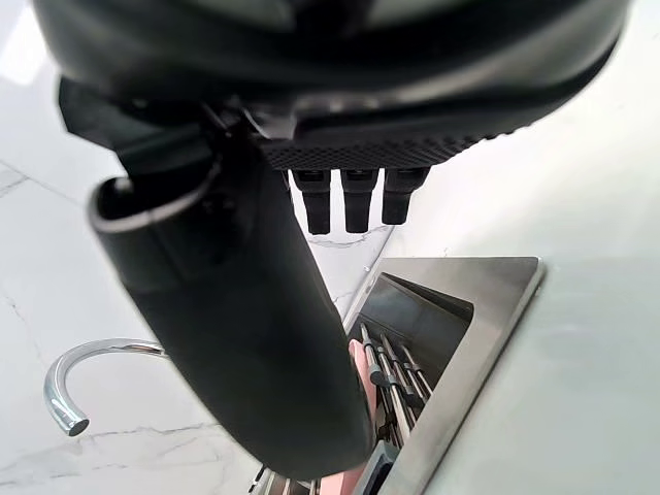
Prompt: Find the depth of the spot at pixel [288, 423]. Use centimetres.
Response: 7 cm

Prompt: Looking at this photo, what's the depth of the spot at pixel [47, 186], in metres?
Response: 0.52 m

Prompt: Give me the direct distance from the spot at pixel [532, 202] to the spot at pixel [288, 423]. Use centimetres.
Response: 13 cm

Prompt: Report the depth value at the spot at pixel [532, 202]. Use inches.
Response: 5 in

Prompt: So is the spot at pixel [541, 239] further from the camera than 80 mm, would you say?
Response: yes

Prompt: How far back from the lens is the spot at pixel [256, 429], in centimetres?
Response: 7 cm

